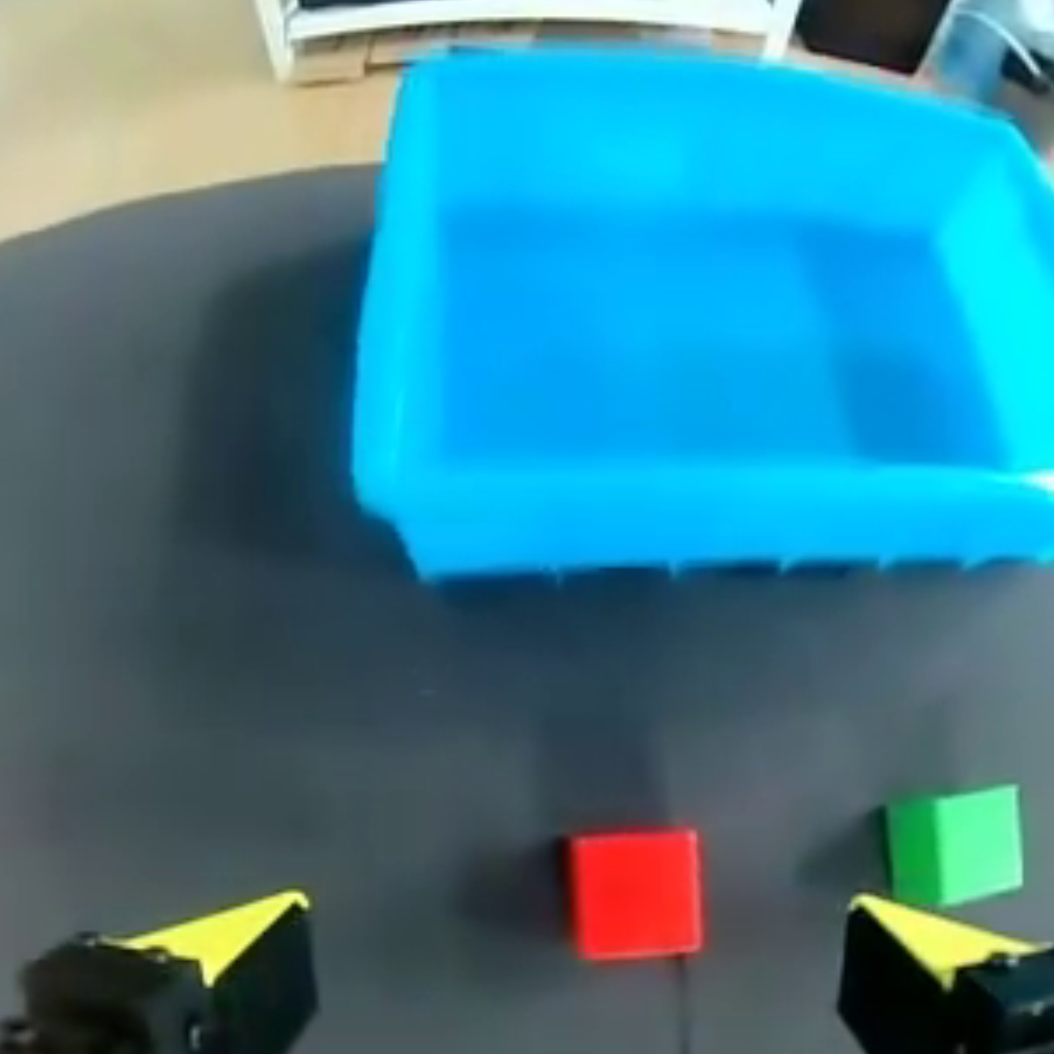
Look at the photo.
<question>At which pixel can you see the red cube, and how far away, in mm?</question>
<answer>(632, 894), 167 millimeters</answer>
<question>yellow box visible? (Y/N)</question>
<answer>N</answer>
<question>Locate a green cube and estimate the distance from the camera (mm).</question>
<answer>(954, 838), 174 millimeters</answer>
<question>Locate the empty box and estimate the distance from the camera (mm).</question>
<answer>(740, 320), 238 millimeters</answer>
